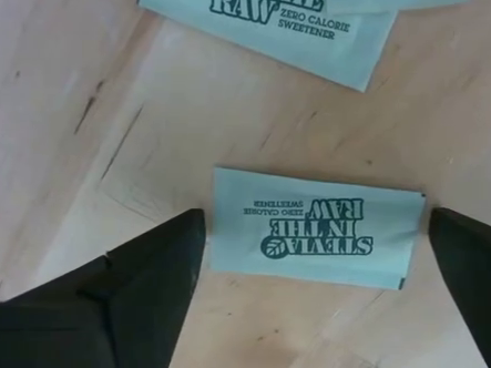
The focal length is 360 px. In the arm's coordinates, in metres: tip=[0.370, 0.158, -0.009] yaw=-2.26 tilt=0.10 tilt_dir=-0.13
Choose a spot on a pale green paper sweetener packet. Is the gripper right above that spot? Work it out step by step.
Pale green paper sweetener packet: at (303, 230)
Going straight down, the gripper lands at: (326, 228)
Error right in the picture ~ -0.007 m
Error up in the picture ~ -0.001 m
Picture right, in the arm's axes = (cos(yaw), sin(yaw)) = (cos(-2.26), sin(-2.26)) = (-0.636, -0.772)
Picture up, in the arm's axes = (-sin(yaw), cos(yaw)) = (0.772, -0.636)
Move = error right * picture right + error up * picture up = -0.007 * (-0.636, -0.772) + (-0.001) * (0.772, -0.636) = (0.004, 0.006) m
Goal = tip + move = (0.370, 0.158) + (0.004, 0.006) = (0.374, 0.164) m
Length of the move = sqrt(0.004**2 + 0.006**2) = 0.007 m
Lined up (within 0.02 m)? 0.007 < 0.02, so yes
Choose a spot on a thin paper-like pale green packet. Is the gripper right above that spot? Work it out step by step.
Thin paper-like pale green packet: at (256, 7)
Going straight down, the gripper lands at: (326, 228)
Error right in the picture ~ -0.020 m
Error up in the picture ~ 0.062 m
Picture right, in the arm's axes = (cos(yaw), sin(yaw)) = (cos(-2.26), sin(-2.26)) = (-0.636, -0.772)
Picture up, in the arm's axes = (-sin(yaw), cos(yaw)) = (0.772, -0.636)
Move = error right * picture right + error up * picture up = -0.020 * (-0.636, -0.772) + 0.062 * (0.772, -0.636) = (0.061, -0.024) m
Goal = tip + move = (0.370, 0.158) + (0.061, -0.024) = (0.431, 0.134) m
Length of the move = sqrt(0.061**2 + (-0.024)**2) = 0.066 m
Lined up (within 0.02 m)? 0.066 >= 0.02, so no
